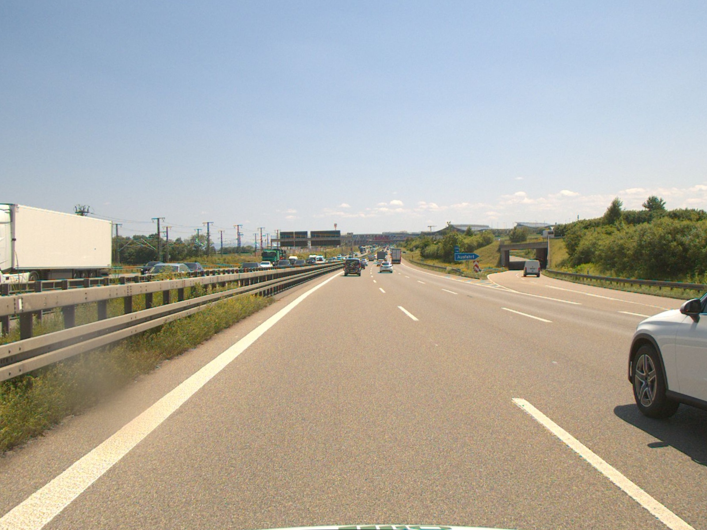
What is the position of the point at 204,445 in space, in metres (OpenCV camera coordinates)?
(-1.24, 1.44, 5.97)

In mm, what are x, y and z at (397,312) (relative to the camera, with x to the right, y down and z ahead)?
(1415, 1441, 22623)

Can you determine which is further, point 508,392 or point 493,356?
point 493,356

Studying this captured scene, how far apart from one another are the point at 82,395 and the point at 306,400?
2363 mm

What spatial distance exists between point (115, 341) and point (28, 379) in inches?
111

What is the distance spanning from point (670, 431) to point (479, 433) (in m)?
1.83

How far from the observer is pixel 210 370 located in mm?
10089

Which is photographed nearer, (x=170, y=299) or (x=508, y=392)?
(x=508, y=392)

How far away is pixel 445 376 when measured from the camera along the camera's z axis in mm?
9861

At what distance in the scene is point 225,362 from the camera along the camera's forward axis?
1089 centimetres

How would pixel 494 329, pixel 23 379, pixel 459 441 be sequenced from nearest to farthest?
1. pixel 459 441
2. pixel 23 379
3. pixel 494 329

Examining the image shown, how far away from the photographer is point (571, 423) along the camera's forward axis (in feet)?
22.8

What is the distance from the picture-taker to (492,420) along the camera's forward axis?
7.13 meters

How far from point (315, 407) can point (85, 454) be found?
2682 mm

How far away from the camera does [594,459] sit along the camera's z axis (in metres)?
5.64

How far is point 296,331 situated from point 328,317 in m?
3.95

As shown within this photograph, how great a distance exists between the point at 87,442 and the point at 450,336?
1017cm

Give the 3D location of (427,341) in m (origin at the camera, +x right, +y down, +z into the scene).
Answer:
(1.49, 1.46, 14.24)

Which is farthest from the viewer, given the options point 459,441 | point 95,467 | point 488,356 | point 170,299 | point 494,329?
point 494,329

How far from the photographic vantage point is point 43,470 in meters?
5.19

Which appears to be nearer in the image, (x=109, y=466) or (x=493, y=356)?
(x=109, y=466)

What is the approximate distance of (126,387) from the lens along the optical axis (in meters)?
8.63

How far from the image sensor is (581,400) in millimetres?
8214
